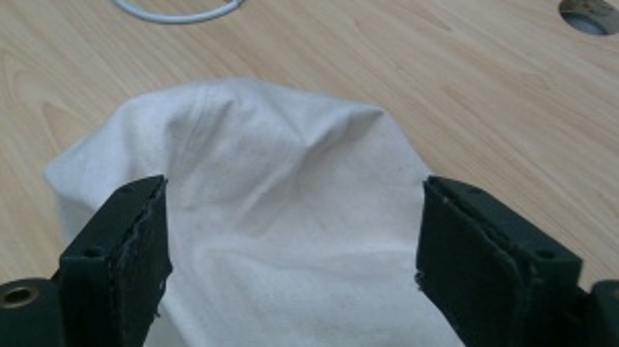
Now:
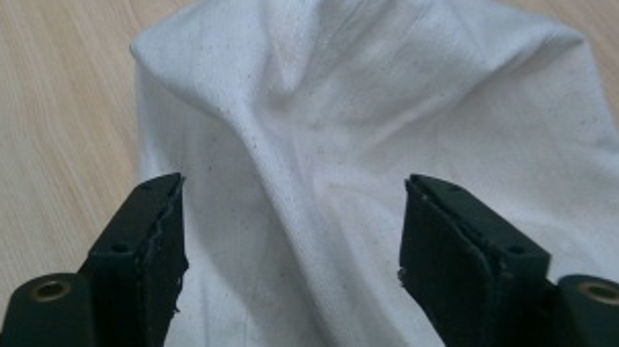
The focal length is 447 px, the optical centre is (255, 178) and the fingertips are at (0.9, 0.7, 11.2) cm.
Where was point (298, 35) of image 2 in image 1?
[157, 148]
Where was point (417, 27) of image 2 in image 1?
[246, 127]
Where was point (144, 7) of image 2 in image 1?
[65, 134]
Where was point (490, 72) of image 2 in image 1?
[310, 148]
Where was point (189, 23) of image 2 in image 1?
[77, 153]
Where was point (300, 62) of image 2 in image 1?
[162, 166]
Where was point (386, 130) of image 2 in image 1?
[249, 202]
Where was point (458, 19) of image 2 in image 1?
[279, 115]
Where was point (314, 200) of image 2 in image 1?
[190, 264]
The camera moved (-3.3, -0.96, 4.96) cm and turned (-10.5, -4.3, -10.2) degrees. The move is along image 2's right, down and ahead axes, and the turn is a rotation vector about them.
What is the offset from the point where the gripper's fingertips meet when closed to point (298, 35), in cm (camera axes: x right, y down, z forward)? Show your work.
Same point in image 1: (157, 148)
Lens distortion: small
Without the rotation = (157, 148) rotated by (10.5, 4.3, 10.2) degrees = (203, 51)
Disparity in x = 203 - 298 = -95 px
Pixels from centre = 203 - 255 = -52 px
Depth = (focal length * move right - pixels from centre * move ahead) / disparity = (447 * (-3.3) - (-52) * 4.96) / (-95) = (-1475.1 - (-257.92)) / (-95) = -1217.18 / (-95) = 12.8 cm
Right of the camera = (x - centre x) * depth / focal length = (298 - 255) * 12.8 / 447 = 1.2 cm
Down from the camera = (y - centre y) * depth / focal length = (35 - 178) * 12.8 / 447 = -4.1 cm
Offset = (right, down, depth) - fingertips = (1.2, -4.1, 12.8) - (0.9, 0.7, 11.2) = (0.3, -4.8, 1.6) cm
Would the fingertips close on that exact spot? no
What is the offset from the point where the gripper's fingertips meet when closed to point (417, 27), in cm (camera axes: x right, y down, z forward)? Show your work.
Same point in image 1: (246, 127)
Lens distortion: small
Without the rotation = (246, 127) rotated by (10.5, 4.3, 10.2) degrees = (297, 44)
Disparity in x = 297 - 417 = -120 px
Pixels from centre = 297 - 255 = 42 px
Depth = (focal length * move right - pixels from centre * move ahead) / disparity = (447 * (-3.3) - 42 * 4.96) / (-120) = (-1475.1 - 208.32) / (-120) = -1683.42 / (-120) = 14.0 cm
Right of the camera = (x - centre x) * depth / focal length = (417 - 255) * 14.0 / 447 = 5.1 cm
Down from the camera = (y - centre y) * depth / focal length = (27 - 178) * 14.0 / 447 = -4.7 cm
Offset = (right, down, depth) - fingertips = (5.1, -4.7, 14.0) - (0.9, 0.7, 11.2) = (4.2, -5.4, 2.8) cm
Would the fingertips close on that exact spot? no
